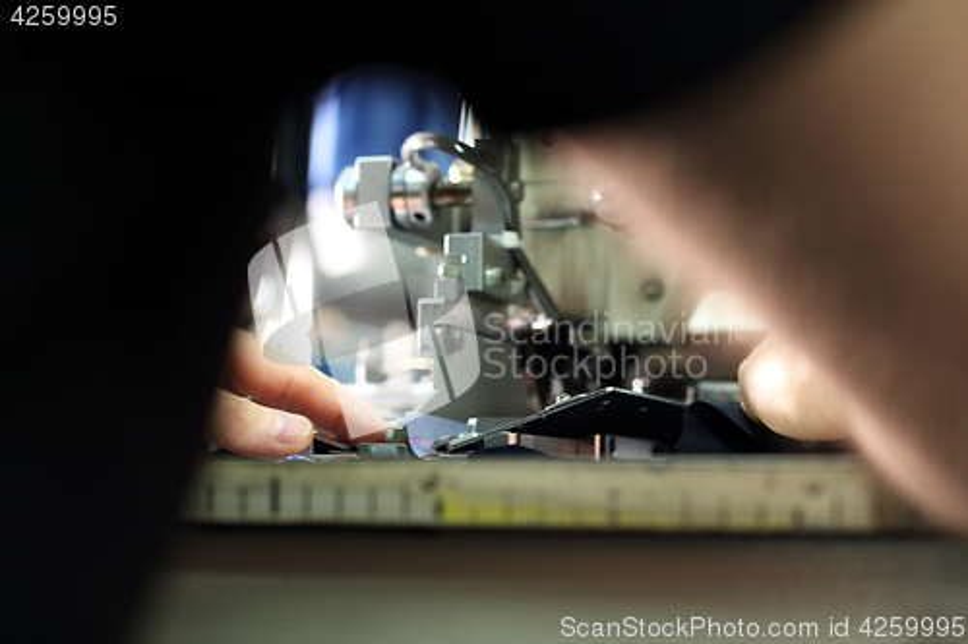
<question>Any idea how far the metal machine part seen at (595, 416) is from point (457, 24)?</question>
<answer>Straight-line distance, the metal machine part seen at (595, 416) to point (457, 24): 134 millimetres.</answer>
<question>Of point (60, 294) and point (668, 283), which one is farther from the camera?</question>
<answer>Between point (60, 294) and point (668, 283), the one that lies farther from the camera is point (668, 283).</answer>
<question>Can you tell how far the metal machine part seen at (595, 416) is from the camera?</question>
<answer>From the viewpoint of this photo, the metal machine part seen at (595, 416) is 297 millimetres away.</answer>
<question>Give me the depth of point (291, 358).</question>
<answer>Point (291, 358) has a depth from the camera of 364 millimetres.</answer>
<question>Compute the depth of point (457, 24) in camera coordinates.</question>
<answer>Relative to the camera, point (457, 24) sits at a depth of 286 millimetres.</answer>
